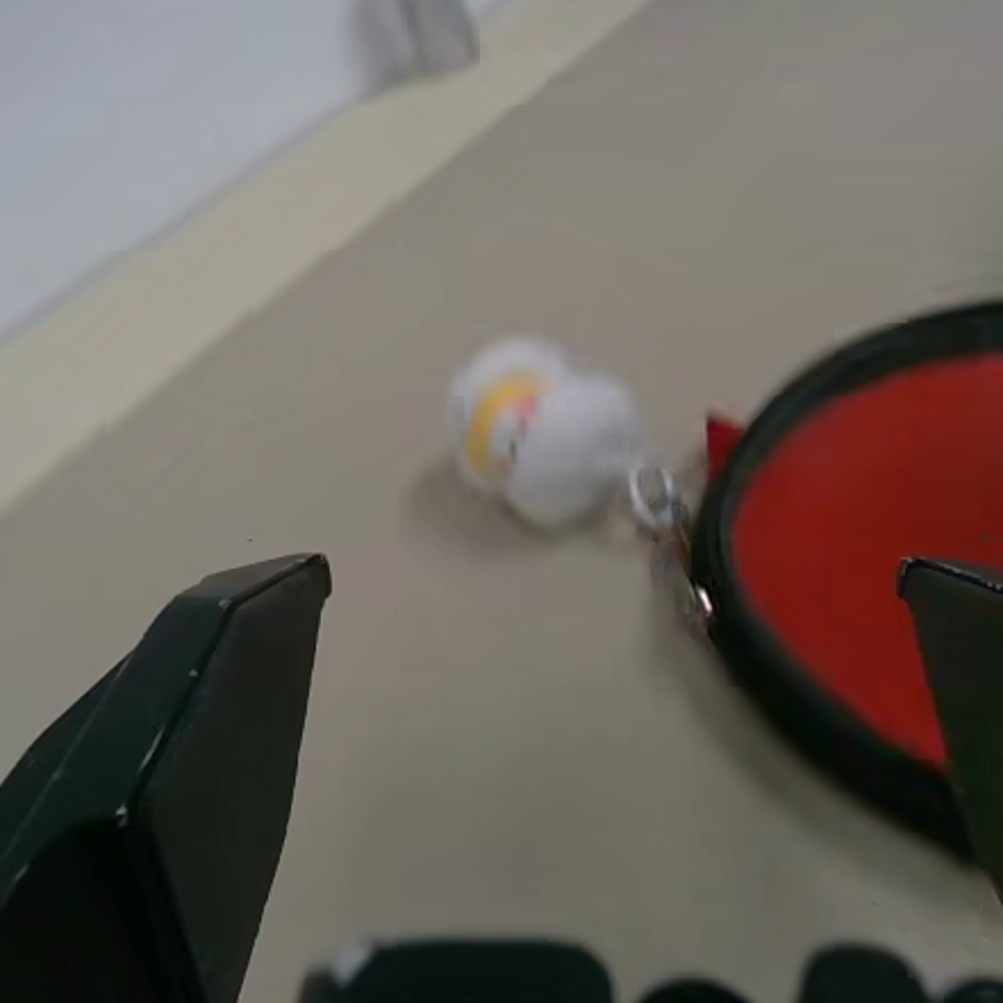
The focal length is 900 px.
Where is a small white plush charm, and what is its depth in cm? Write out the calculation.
Pixel: (537, 435)
Endpoints: (496, 499), (574, 363)
Apparent span = √((574 − 496)² + (499 − 363)²) = 157 px
Physical span ≈ 4.7 cm
Depth = focal length × physical span / apparent span = 900 × 4.7 / 157 = 26.9 cm
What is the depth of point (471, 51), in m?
0.678
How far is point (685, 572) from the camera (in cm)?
24.5
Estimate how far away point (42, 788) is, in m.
0.060
